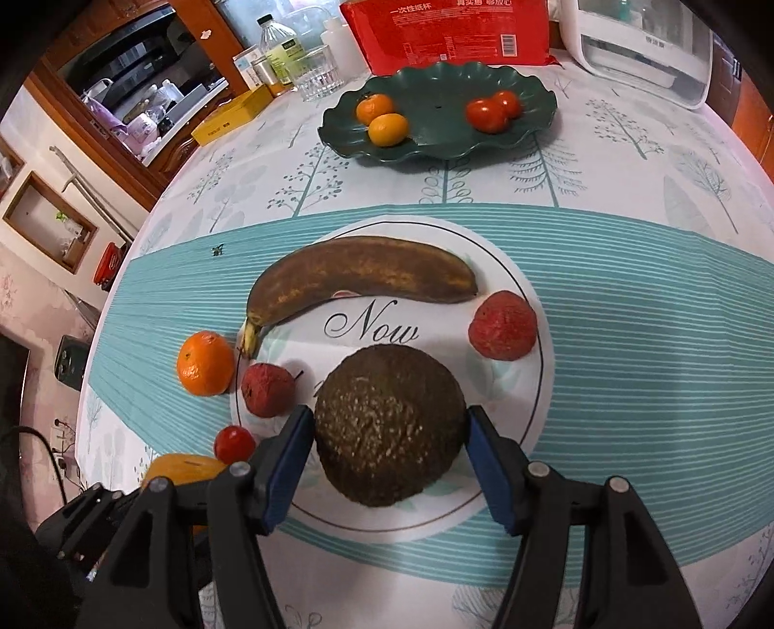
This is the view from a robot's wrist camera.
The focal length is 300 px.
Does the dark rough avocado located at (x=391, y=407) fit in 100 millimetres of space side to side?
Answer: Yep
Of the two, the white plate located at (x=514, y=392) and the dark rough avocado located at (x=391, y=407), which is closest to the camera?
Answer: The dark rough avocado
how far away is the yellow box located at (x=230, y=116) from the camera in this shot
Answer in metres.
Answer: 0.409 metres
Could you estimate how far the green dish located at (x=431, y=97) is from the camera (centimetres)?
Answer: 25.0 centimetres
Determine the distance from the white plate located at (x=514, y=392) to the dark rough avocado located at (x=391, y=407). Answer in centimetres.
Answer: 7.5 centimetres
